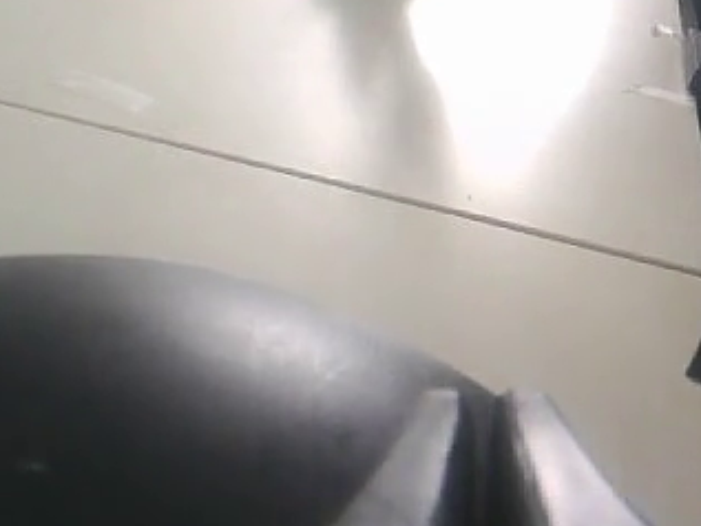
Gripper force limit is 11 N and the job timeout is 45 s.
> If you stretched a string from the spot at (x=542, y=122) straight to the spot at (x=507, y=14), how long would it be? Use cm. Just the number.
20.9
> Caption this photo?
A large, dark rounded shape and the gripper's tips in front of a pale surface with a bright glare.
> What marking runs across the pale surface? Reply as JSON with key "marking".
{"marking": "a thin, dark diagonal line"}
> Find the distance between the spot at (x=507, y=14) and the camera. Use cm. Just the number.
113.5
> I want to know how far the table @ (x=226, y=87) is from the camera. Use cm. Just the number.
94.5
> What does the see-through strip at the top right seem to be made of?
Clear adhesive tape
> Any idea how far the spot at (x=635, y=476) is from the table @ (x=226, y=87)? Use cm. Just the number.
48.8
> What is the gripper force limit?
The gripper force limit is 11 N.
